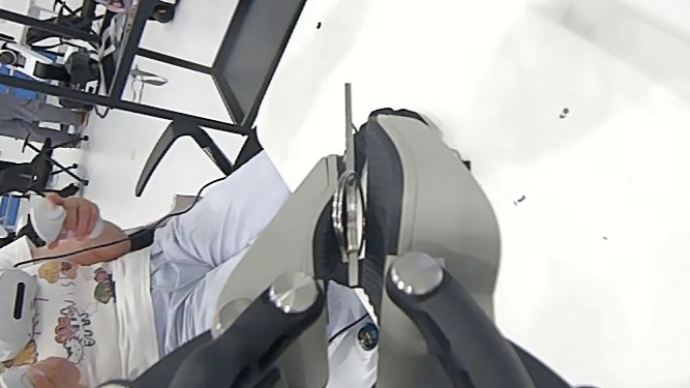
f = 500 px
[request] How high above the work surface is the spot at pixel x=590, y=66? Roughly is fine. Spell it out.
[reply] Zero centimetres.
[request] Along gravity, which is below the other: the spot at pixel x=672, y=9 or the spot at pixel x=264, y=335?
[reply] The spot at pixel x=672, y=9.
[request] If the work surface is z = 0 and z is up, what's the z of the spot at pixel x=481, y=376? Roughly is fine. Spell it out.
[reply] Thirty-two centimetres.
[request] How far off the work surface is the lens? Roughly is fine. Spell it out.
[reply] Thirty-eight centimetres.
